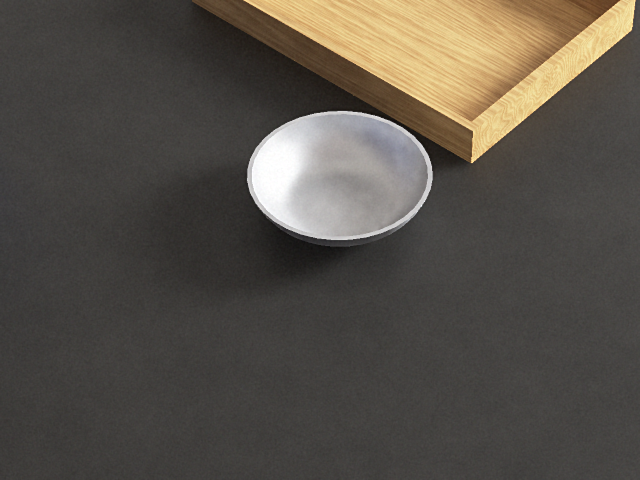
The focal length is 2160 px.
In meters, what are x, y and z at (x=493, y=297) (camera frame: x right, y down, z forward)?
(0.108, 0.036, 1.341)

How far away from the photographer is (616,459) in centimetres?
125.0

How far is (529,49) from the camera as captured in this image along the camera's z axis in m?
1.500

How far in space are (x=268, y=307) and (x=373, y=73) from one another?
19.9 cm

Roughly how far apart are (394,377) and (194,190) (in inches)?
8.10

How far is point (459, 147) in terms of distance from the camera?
4.672 feet

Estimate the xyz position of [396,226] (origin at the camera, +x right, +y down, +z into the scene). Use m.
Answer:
(0.048, -0.008, 1.343)

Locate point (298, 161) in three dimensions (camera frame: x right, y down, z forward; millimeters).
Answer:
(-14, -51, 1413)

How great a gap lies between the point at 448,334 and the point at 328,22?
302mm

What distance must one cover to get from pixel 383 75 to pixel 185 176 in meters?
0.150

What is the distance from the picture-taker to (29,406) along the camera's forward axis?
1.284m

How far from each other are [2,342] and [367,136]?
0.278 meters

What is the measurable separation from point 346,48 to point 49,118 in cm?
21.2

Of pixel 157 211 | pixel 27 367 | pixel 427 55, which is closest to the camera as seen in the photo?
pixel 27 367

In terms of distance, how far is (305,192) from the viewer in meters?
1.402

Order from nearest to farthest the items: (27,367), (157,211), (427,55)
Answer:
(27,367), (157,211), (427,55)

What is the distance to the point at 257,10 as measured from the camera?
1.495 m

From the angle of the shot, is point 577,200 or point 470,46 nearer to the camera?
point 577,200

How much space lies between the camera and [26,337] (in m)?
1.322

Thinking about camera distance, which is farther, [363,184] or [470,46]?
[470,46]

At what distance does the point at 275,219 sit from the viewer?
1348 millimetres

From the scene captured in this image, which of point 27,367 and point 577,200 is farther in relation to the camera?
point 577,200

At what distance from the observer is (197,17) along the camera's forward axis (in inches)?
60.35
